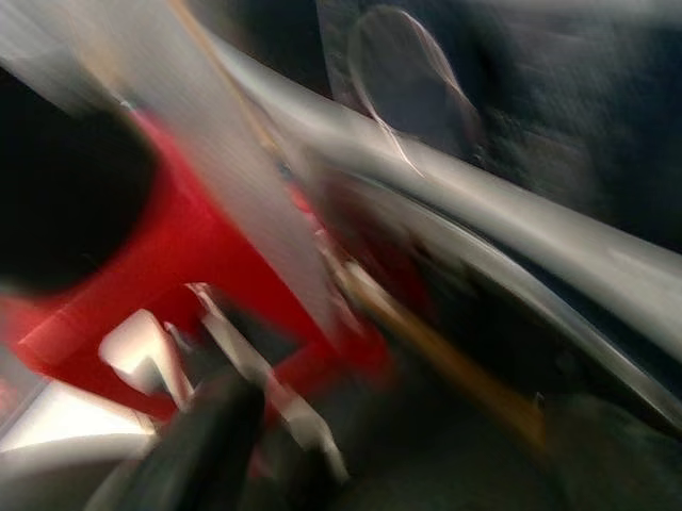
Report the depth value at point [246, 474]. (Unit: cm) 8.3 cm
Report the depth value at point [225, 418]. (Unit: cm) 7.9 cm
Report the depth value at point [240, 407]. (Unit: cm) 8.4 cm
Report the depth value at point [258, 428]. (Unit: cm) 8.7 cm
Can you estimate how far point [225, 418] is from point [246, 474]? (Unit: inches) 0.5 in
